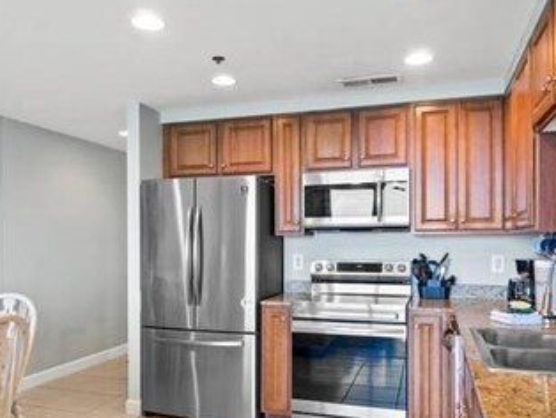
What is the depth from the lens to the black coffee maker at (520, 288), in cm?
297.1
